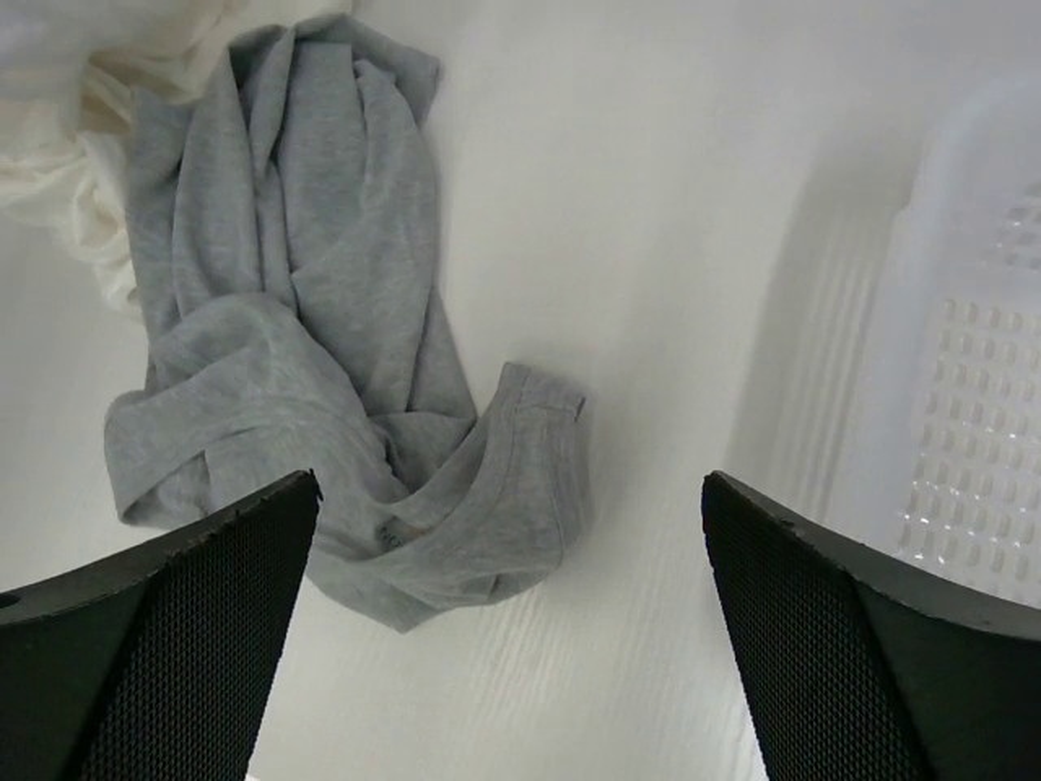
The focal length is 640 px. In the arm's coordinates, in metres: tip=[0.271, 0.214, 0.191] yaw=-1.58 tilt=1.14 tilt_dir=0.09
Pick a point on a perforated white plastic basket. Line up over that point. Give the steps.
Perforated white plastic basket: pixel (937, 479)
Going straight down, the gripper lands at: (577, 522)
Offset right in the image ≈ 0.166 m
Offset up in the image ≈ 0.020 m
Image right, in the arm's axes = (cos(yaw), sin(yaw)) = (cos(-1.58), sin(-1.58)) = (-0.009, -1.000)
Image up, in the arm's axes = (-sin(yaw), cos(yaw)) = (1.000, -0.009)
Move = offset right * image right + offset up * image up = 0.166 * (-0.009, -1.000) + 0.020 * (1.000, -0.009) = (0.019, -0.166) m
New position = tip + move = (0.271, 0.214) + (0.019, -0.166) = (0.290, 0.048) m
Distance to move = sqrt(0.019^2 + (-0.166)^2) = 0.167 m
Lined up before the move (within 0.02 m)? 0.167 >= 0.02, so no
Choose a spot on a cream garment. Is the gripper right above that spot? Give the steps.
Cream garment: pixel (67, 106)
Going straight down, the gripper lands at: (577, 522)
Offset right in the image ≈ -0.261 m
Offset up in the image ≈ 0.215 m
Image right, in the arm's axes = (cos(yaw), sin(yaw)) = (cos(-1.58), sin(-1.58)) = (-0.009, -1.000)
Image up, in the arm's axes = (-sin(yaw), cos(yaw)) = (1.000, -0.009)
Move = offset right * image right + offset up * image up = -0.261 * (-0.009, -1.000) + 0.215 * (1.000, -0.009) = (0.217, 0.259) m
New position = tip + move = (0.271, 0.214) + (0.217, 0.259) = (0.488, 0.473) m
Distance to move = sqrt(0.217^2 + 0.259^2) = 0.338 m
Lined up (within 0.02 m)? 0.338 >= 0.02, so no
